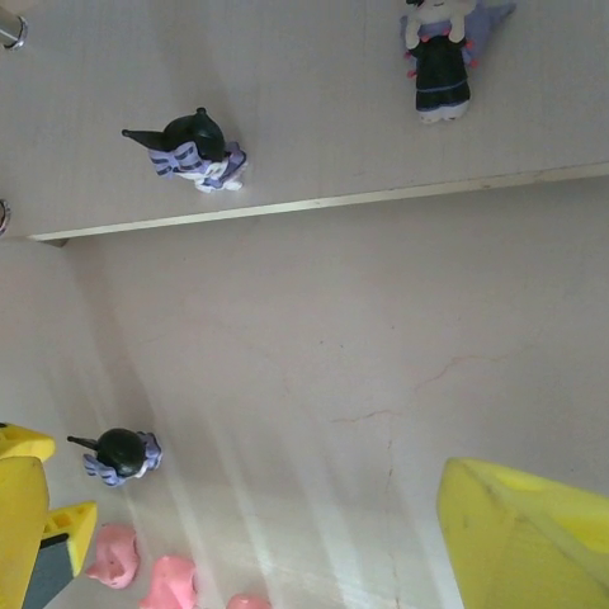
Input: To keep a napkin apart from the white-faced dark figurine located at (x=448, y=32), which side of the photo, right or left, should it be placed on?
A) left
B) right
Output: A)
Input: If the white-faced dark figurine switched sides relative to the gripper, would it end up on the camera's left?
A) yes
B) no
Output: A)
